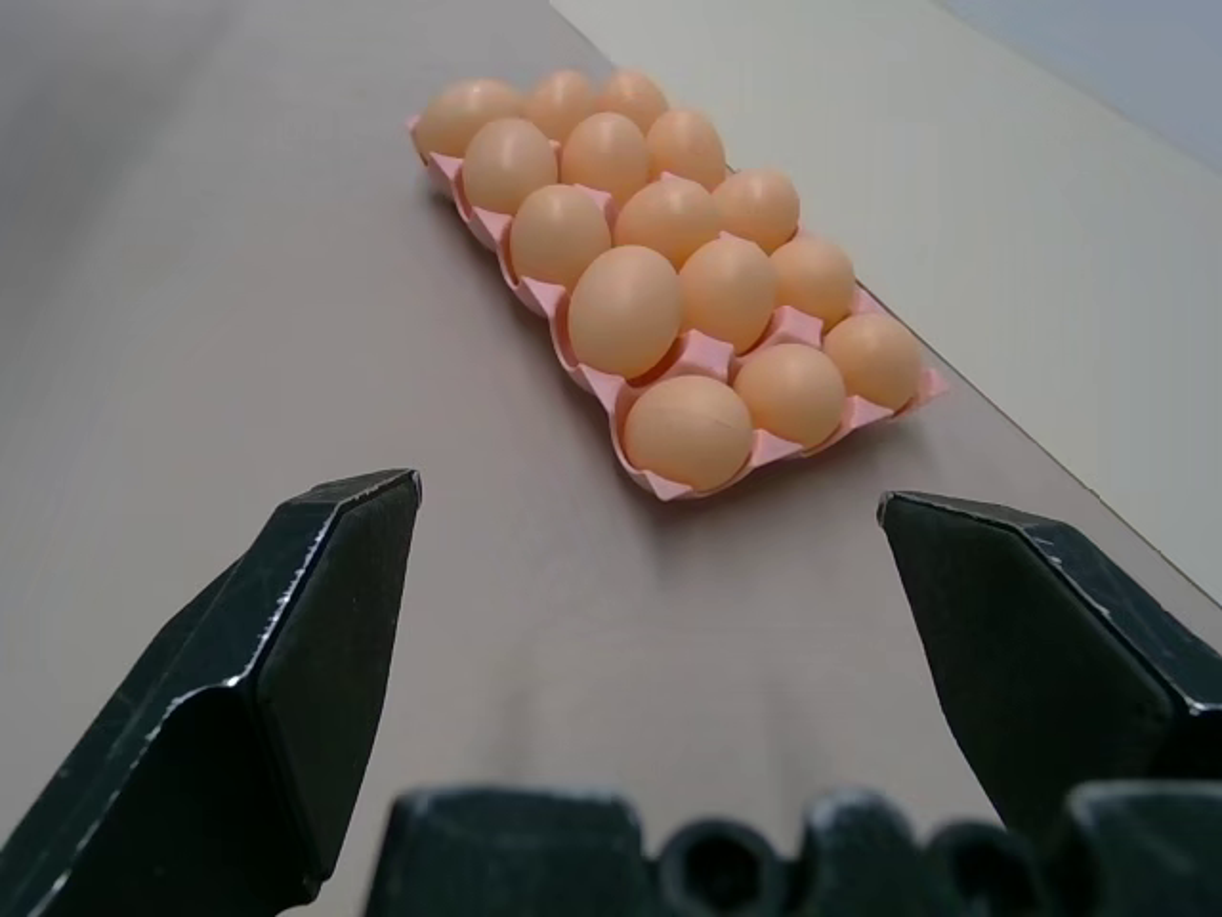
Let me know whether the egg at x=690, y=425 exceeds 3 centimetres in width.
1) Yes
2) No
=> 1
